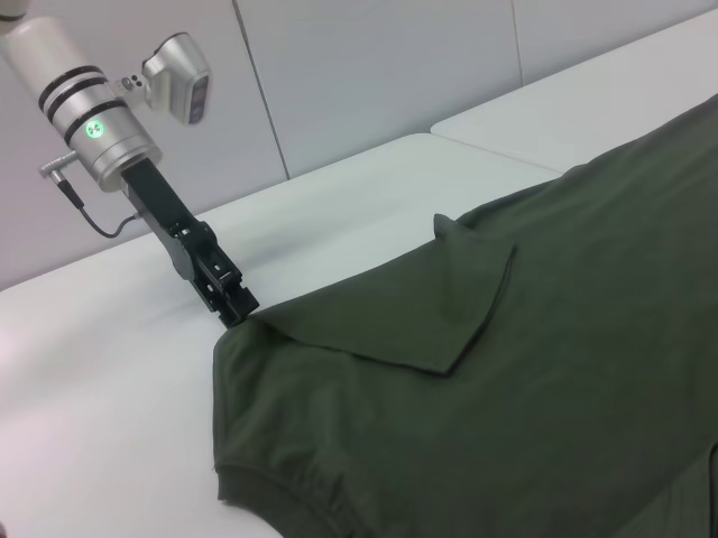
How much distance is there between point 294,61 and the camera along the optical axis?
901 mm

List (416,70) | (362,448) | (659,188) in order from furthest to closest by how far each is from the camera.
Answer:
(416,70) > (659,188) > (362,448)

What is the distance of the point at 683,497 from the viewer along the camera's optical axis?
324 mm

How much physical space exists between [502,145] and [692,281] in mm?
408

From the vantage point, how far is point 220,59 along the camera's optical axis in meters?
0.859

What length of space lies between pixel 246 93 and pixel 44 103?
370mm

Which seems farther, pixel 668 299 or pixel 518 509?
pixel 668 299

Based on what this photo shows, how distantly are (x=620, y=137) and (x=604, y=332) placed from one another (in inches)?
15.42

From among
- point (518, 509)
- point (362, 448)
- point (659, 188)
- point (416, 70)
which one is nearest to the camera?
point (518, 509)

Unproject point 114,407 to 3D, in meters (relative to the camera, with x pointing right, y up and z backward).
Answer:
(-0.199, -0.108, -0.544)

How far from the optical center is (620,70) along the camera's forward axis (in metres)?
1.004

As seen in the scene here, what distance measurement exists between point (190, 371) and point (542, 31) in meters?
0.784

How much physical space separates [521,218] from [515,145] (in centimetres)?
22.9

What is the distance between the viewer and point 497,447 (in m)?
0.389

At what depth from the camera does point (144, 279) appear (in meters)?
0.760

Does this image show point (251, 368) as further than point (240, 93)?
No

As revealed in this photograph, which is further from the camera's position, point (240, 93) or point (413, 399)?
point (240, 93)

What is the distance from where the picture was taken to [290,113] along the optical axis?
3.027ft

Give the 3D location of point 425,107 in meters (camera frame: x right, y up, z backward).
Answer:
(0.089, 0.244, -1.010)

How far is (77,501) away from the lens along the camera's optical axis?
45.3cm

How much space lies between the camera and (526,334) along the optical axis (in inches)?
18.84

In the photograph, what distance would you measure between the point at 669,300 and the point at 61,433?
0.461 meters

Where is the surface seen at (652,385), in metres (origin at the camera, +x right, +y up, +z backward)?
(0.169, -0.067, -0.404)
